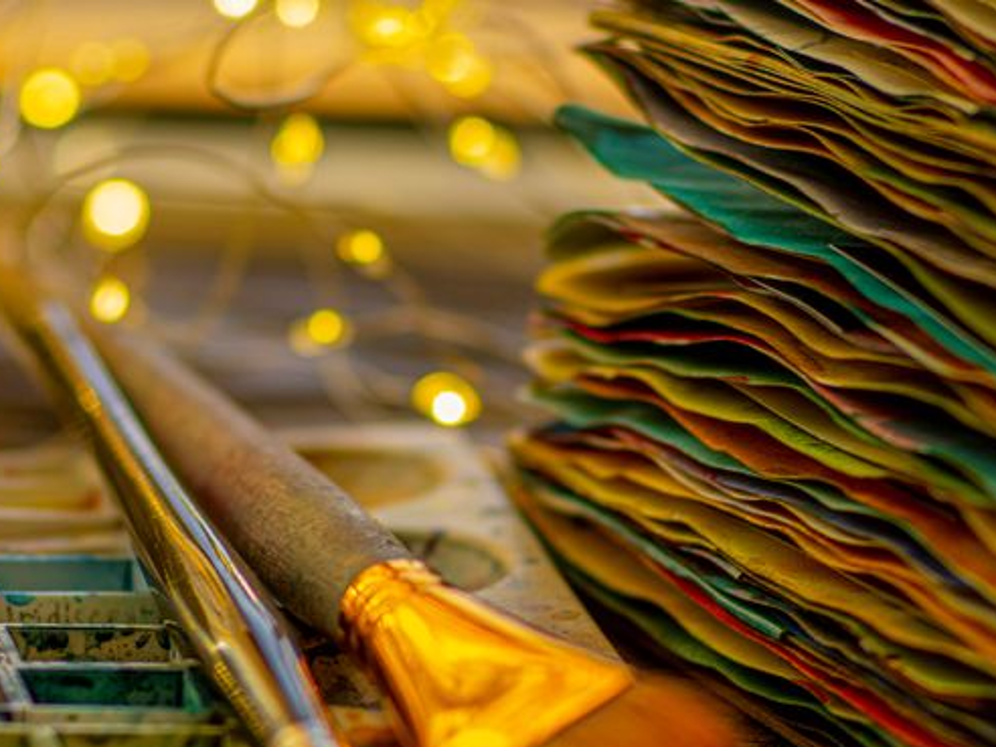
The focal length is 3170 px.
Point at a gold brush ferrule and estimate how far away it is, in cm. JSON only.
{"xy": [468, 675], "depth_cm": 31.1}
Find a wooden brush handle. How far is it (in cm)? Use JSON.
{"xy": [256, 486], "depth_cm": 35.5}
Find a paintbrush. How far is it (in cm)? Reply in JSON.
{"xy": [444, 658], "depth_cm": 31.4}
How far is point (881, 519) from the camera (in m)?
0.33
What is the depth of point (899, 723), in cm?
33.0
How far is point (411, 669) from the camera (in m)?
0.32
